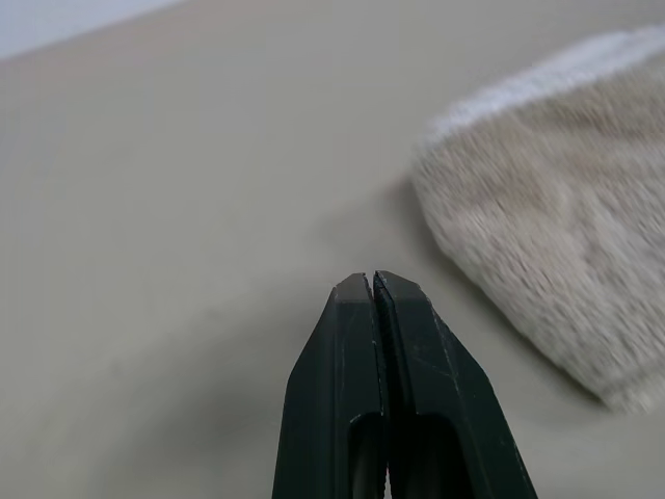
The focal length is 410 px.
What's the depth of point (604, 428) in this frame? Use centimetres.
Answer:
11.5 cm.
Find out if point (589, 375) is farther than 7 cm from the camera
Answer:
Yes.
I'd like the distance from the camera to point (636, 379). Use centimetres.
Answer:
11.6 cm.
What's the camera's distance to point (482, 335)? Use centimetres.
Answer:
13.1 cm.
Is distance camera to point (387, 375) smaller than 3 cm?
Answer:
No.
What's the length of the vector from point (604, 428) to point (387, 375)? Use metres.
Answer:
0.087 m.
